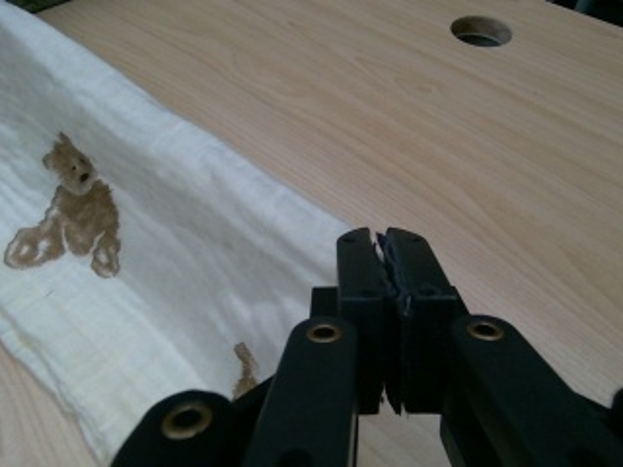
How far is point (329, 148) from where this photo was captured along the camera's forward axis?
10.22 inches

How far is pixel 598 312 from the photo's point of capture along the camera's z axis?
0.616 feet

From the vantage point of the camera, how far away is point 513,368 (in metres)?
0.058

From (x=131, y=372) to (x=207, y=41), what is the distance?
10.30 inches

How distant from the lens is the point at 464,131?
0.866ft

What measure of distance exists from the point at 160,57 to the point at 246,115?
101mm

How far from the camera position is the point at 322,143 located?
26.3 cm

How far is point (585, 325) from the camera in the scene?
184 mm

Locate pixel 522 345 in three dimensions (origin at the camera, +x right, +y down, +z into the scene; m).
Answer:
(0.032, 0.017, 0.063)

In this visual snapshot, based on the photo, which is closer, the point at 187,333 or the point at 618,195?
the point at 187,333

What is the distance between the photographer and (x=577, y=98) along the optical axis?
27.9 centimetres

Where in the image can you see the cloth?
[152, 205]

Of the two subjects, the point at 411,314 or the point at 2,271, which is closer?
the point at 411,314

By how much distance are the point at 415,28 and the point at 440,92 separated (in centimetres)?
8.7

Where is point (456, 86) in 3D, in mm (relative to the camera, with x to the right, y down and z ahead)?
(103, -104, 292)

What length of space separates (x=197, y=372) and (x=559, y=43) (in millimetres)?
350

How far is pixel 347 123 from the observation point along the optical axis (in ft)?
0.895

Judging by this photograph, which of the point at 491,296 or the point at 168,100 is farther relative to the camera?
the point at 168,100
